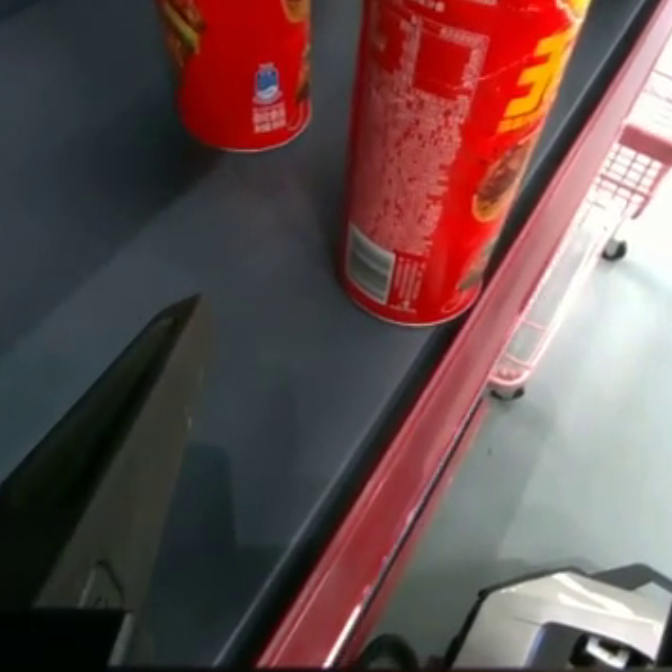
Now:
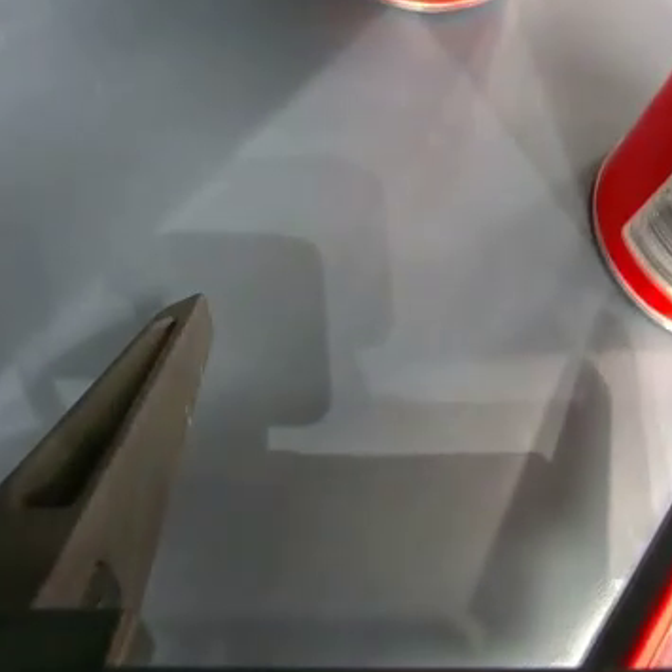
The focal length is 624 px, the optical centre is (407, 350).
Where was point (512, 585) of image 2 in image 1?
[291, 455]
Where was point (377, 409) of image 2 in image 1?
[214, 376]
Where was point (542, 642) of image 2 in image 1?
[308, 481]
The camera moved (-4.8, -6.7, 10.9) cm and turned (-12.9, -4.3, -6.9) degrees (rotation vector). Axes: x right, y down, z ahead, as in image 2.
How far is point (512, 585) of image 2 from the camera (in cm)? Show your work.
Match in image 1: (291, 455)
Lens distortion: small
Without the rotation = (291, 455) rotated by (12.9, 4.3, 6.9) degrees = (337, 302)
Parallax in y = 302 - 585 = -283 px
Pixels from centre = 302 - 350 = -48 px
Depth = (focal length * move down - pixels from centre * move ahead) / parallax = (624 * (-6.7) - (-48) * 10.9) / (-283) = (-4180.8 - (-523.2)) / (-283) = -3657.6 / (-283) = 12.9 cm
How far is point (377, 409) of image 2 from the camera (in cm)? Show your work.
Match in image 1: (214, 376)
Lens distortion: small
Without the rotation = (214, 376) rotated by (12.9, 4.3, 6.9) degrees = (268, 215)
Parallax in y = 215 - 409 = -194 px
Pixels from centre = 215 - 350 = -135 px
Depth = (focal length * move down - pixels from centre * move ahead) / parallax = (624 * (-6.7) - (-135) * 10.9) / (-194) = (-4180.8 - (-1471.5)) / (-194) = -2709.3 / (-194) = 14.0 cm
